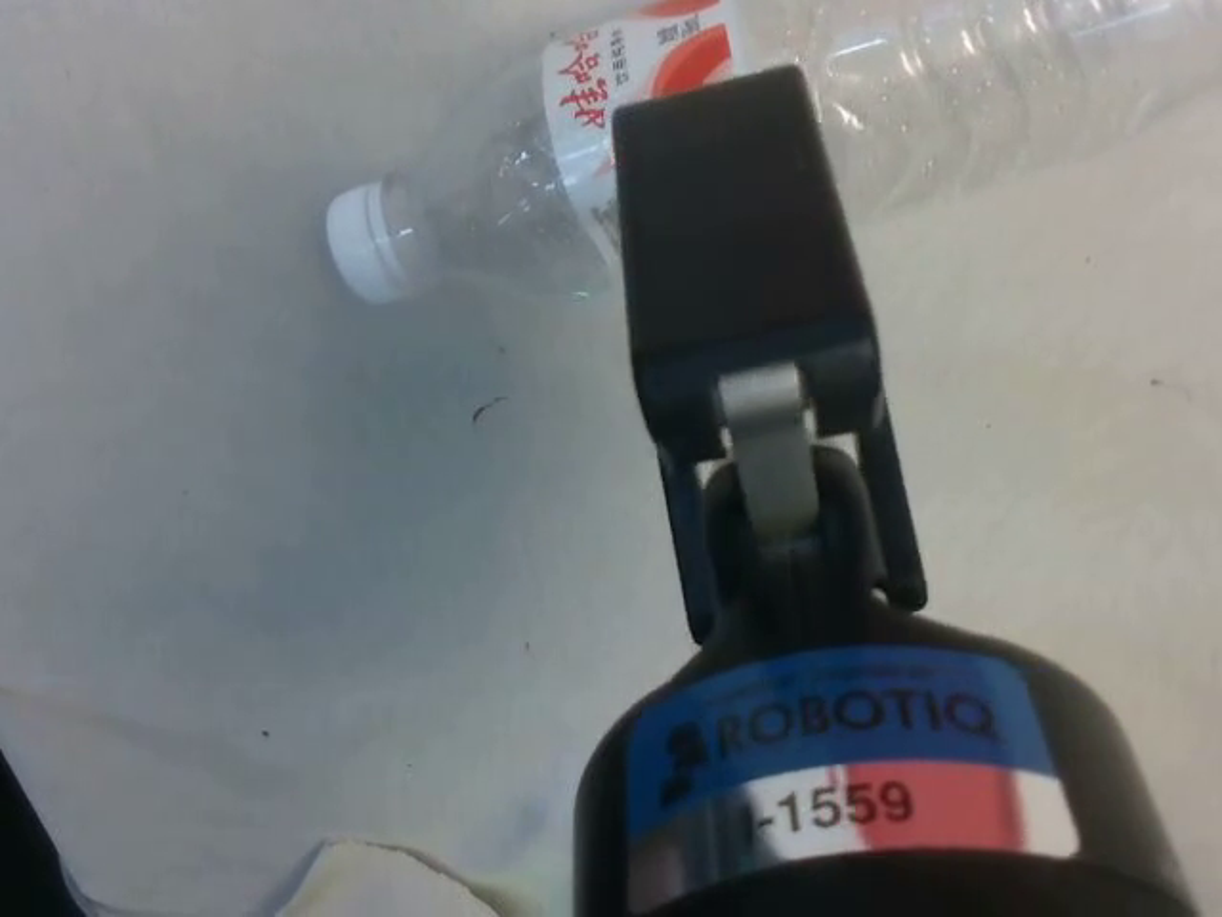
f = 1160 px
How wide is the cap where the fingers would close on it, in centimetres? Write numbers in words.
two centimetres
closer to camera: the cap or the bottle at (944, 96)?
the bottle
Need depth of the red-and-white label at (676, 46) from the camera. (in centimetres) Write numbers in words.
twenty-seven centimetres
